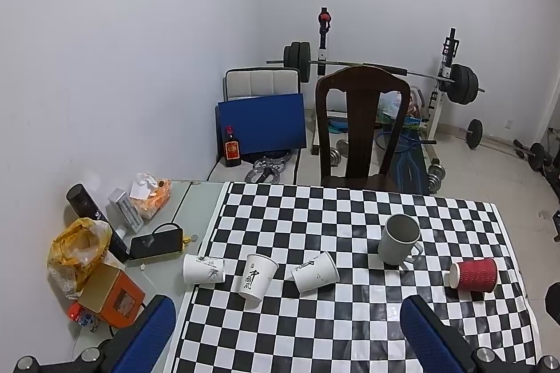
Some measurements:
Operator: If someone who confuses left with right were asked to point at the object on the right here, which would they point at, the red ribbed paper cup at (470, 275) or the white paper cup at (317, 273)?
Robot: the white paper cup
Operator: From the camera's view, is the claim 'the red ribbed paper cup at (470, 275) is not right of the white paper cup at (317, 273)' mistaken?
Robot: yes
